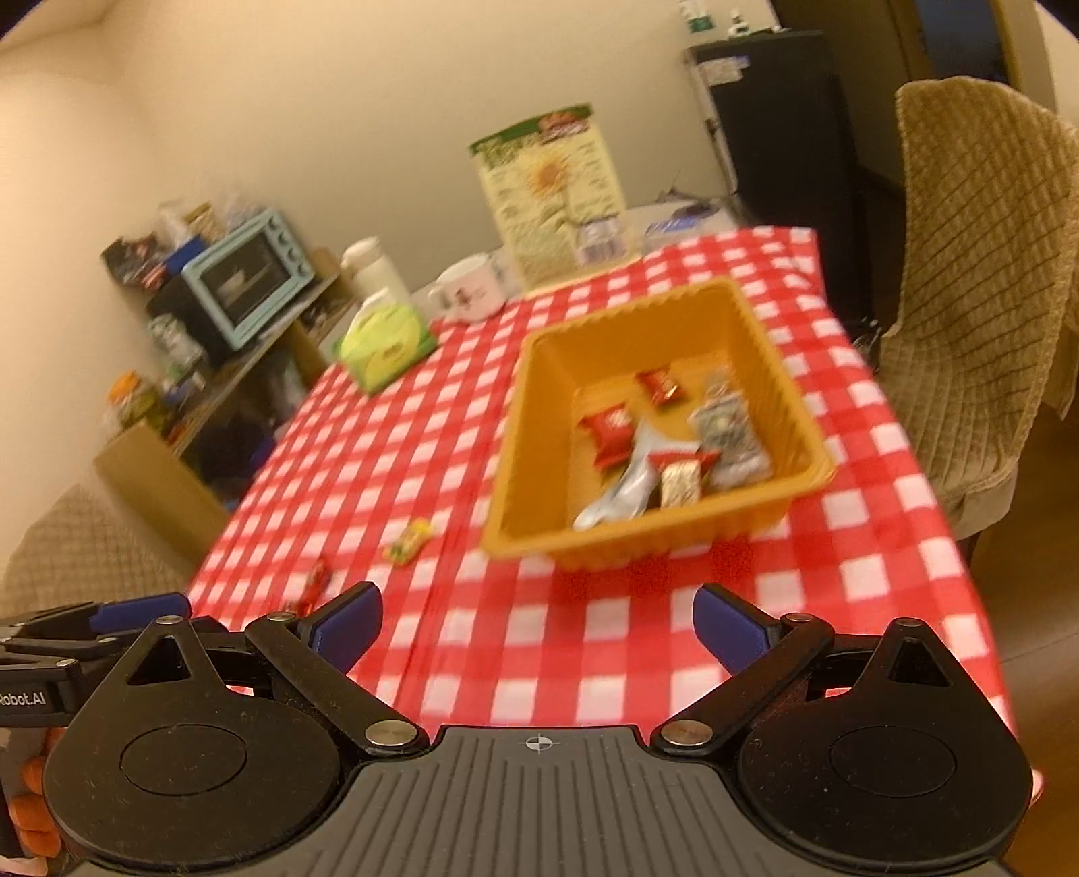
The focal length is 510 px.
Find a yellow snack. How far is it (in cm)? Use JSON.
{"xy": [407, 542], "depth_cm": 43.5}
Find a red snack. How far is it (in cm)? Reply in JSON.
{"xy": [317, 581], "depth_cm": 44.7}
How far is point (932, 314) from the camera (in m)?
0.691
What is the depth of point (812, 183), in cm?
83.6
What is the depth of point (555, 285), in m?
0.732
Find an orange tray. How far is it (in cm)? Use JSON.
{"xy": [795, 430], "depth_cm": 28.3}
